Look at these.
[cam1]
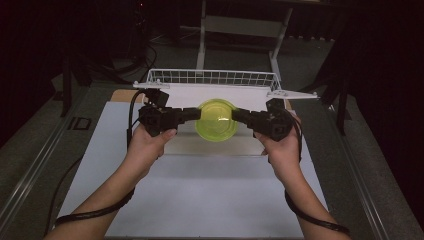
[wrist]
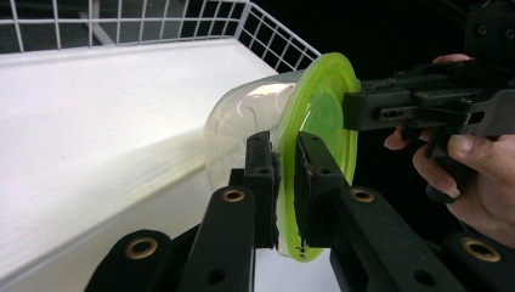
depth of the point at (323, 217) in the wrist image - 7.6 cm
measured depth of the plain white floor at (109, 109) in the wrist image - 19.9 cm
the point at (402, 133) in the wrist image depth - 20.6 cm
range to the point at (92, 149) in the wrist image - 17.1 cm
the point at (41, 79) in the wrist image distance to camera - 19.1 cm
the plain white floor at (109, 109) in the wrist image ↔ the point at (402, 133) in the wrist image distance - 22.7 cm
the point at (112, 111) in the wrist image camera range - 19.9 cm
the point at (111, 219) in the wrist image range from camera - 15.0 cm
